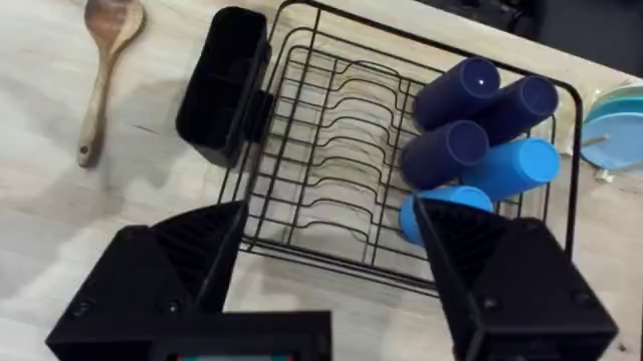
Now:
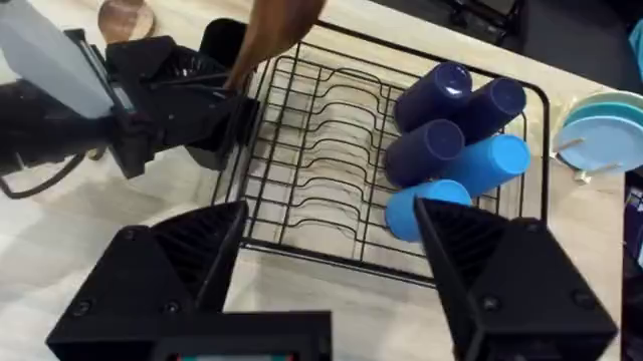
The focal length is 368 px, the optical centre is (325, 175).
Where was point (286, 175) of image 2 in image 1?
[297, 174]
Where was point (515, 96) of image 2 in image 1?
[547, 96]
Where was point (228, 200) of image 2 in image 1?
[236, 198]
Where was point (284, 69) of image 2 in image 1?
[298, 60]
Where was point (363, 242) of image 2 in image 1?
[375, 245]
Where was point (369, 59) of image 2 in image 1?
[388, 51]
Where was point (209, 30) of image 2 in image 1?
[215, 19]
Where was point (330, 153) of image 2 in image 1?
[343, 152]
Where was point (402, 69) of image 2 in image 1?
[423, 63]
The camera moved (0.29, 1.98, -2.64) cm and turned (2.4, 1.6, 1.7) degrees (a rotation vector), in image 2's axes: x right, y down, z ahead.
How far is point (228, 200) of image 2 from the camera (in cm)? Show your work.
In image 1: (236, 198)
Lens distortion: small
Corrected for the turn = (236, 198) rotated by (-2.4, -1.6, -1.7) degrees = (226, 217)
Disparity in y = 217 - 200 = 17 px
Pixels from centre = 217 - 175 = 42 px
Depth = (focal length * move down - pixels from centre * move ahead) / disparity = (368 * 1.98 - 42 * (-2.64)) / 17 = (728.64 - (-110.88)) / 17 = 839.52 / 17 = 49.4 cm
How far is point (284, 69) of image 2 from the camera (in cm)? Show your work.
In image 1: (298, 60)
Lens distortion: small
Corrected for the turn = (298, 60) rotated by (-2.4, -1.6, -1.7) degrees = (285, 77)
Disparity in y = 77 - 69 = 8 px, too small to triangulate
Depth ~ 56.7 cm
